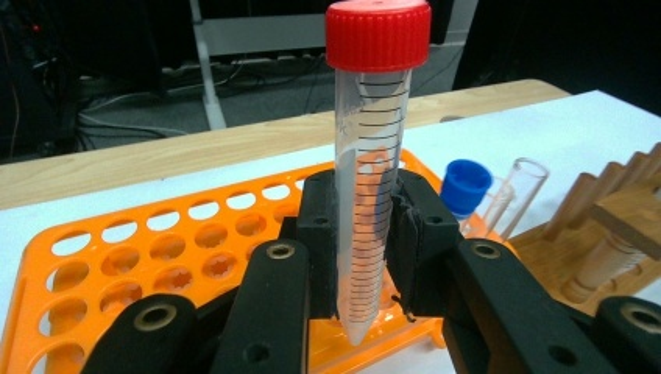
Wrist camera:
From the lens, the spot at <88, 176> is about 31.4 centimetres away.
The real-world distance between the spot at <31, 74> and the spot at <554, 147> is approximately 144.0 centimetres.
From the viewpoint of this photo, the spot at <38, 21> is 144.7 centimetres away.
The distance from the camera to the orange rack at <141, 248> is 17.7 centimetres.
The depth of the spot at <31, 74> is 108.3 centimetres.
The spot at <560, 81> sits 111.8 centimetres from the camera.
